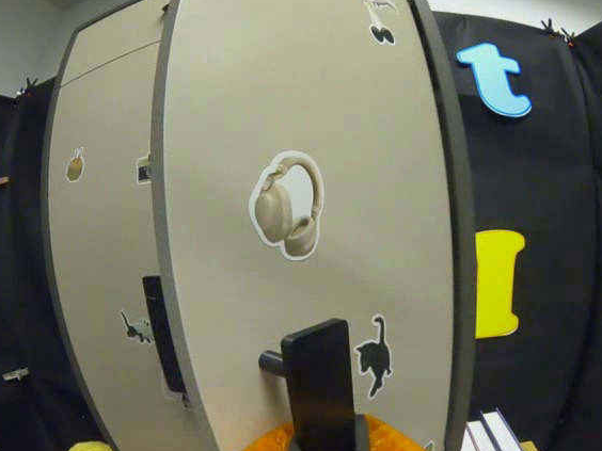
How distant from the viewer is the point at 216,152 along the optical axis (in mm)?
133

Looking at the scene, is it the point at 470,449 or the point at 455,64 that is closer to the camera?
the point at 470,449

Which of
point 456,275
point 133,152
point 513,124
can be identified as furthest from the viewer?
point 513,124

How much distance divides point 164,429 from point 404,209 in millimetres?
450

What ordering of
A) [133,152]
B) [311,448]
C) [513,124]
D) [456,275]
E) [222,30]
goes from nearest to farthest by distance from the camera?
[311,448] < [222,30] < [456,275] < [133,152] < [513,124]

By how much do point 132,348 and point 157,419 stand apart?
12.9cm

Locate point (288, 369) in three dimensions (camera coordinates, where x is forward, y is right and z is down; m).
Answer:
(0.103, -0.005, 0.053)

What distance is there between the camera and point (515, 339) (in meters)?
0.791

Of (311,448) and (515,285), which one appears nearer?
(311,448)

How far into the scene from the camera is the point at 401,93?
0.241 m

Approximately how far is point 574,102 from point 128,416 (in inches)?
53.38

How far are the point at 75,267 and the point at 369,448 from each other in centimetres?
43.4

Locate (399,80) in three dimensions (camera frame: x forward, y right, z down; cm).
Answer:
(24.1, 7.4, -13.3)

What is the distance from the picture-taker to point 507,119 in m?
0.784

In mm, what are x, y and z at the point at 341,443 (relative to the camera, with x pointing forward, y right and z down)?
(108, 14, 96)

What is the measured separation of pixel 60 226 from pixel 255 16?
40.3cm

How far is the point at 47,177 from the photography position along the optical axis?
38.8cm

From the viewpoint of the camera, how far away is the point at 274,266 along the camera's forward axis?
0.144m

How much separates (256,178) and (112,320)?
353 millimetres

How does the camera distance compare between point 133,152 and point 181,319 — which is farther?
point 133,152

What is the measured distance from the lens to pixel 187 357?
0.113m

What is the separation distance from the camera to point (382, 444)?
0.321ft

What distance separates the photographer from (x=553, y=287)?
29.89 inches
